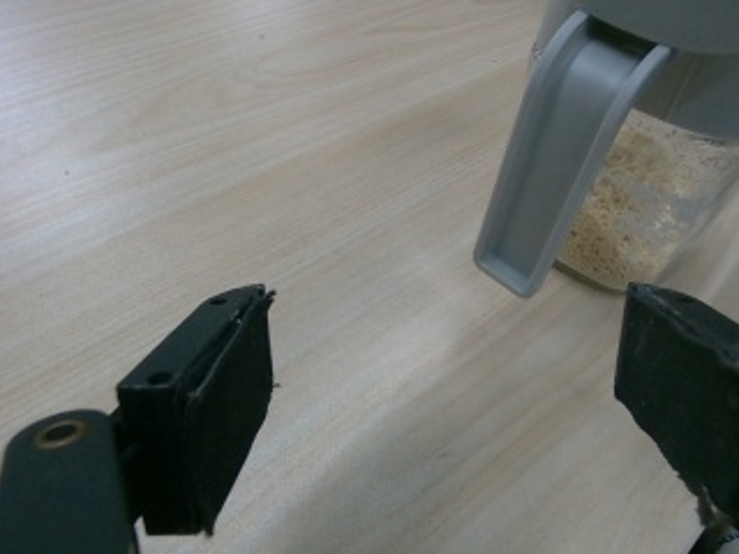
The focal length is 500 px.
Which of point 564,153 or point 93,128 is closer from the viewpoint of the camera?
point 564,153

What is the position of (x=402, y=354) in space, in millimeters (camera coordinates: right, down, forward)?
(11, 24, 156)

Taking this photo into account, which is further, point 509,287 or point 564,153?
point 509,287

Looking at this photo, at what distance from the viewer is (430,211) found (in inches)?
7.71

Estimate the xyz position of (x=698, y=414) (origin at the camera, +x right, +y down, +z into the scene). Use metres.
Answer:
(0.050, 0.021, 0.072)

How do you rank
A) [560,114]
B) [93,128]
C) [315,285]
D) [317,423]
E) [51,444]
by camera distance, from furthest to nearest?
[93,128], [315,285], [317,423], [560,114], [51,444]

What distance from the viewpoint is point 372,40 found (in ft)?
0.910

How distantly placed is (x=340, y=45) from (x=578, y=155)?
7.73 inches

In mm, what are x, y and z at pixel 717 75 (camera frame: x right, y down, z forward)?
(79, -46, 107)

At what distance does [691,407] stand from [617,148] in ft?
0.293

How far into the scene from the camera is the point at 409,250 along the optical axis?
0.183 m

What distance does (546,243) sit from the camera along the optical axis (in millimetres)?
130

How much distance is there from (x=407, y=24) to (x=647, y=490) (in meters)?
0.266

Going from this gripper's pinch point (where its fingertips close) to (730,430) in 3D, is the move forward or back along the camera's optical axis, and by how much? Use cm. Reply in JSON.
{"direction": "back", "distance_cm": 4.7}

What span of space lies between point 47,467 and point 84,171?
172 mm

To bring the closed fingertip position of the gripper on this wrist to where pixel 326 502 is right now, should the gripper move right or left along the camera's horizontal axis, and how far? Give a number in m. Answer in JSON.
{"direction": "left", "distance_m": 0.029}

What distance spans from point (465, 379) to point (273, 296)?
0.213ft

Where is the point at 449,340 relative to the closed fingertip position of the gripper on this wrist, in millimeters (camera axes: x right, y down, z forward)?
(8, 13, 48)

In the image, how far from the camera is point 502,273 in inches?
5.70

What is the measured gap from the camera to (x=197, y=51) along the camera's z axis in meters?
0.261

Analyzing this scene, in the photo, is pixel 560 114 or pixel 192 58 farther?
pixel 192 58

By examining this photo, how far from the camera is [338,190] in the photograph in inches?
7.92

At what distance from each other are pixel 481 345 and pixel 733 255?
11.5 centimetres

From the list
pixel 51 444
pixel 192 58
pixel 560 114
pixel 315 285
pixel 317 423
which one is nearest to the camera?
pixel 51 444

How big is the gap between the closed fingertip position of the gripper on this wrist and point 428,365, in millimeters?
46

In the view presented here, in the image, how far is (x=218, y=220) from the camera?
0.619 feet

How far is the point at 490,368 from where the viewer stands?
0.506 ft
